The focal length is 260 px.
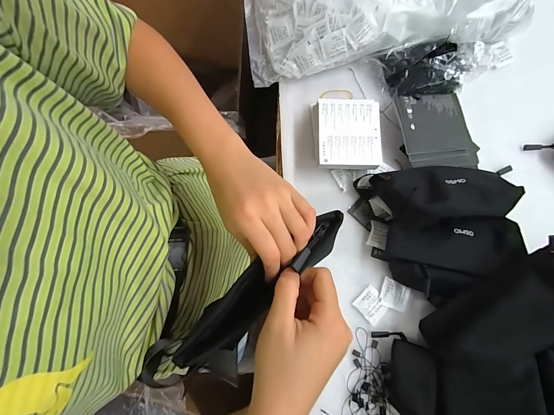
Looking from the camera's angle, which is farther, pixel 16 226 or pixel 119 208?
pixel 119 208

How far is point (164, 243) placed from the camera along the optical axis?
26.0 cm

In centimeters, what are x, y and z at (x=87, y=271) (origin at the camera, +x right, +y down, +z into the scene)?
(-15.6, 5.3, 21.6)

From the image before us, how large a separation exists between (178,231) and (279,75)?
31.0 cm

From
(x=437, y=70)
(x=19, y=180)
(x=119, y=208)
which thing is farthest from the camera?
(x=437, y=70)

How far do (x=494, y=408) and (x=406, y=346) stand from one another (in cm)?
10.0

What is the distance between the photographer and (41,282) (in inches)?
7.25

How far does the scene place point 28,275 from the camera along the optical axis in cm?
17.8

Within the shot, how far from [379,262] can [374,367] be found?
0.14 meters

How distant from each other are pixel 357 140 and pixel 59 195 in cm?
35.3

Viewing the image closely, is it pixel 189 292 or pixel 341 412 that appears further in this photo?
pixel 341 412

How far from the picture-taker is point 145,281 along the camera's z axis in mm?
260

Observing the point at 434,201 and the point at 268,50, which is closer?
the point at 434,201

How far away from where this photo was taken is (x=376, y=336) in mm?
368

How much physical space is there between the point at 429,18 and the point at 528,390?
0.51 meters

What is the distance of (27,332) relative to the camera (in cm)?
17.4

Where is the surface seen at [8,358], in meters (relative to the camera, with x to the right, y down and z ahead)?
(-0.168, 0.094, 0.163)

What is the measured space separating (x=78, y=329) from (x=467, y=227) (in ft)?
1.48

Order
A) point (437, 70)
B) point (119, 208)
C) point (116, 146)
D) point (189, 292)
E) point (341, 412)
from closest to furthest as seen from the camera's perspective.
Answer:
point (119, 208), point (116, 146), point (189, 292), point (341, 412), point (437, 70)

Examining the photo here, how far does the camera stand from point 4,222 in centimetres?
16.7

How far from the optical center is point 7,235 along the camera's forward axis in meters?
0.17

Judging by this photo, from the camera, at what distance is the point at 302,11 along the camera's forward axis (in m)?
0.41

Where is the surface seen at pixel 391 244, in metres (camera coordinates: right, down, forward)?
(0.158, 0.051, 0.362)
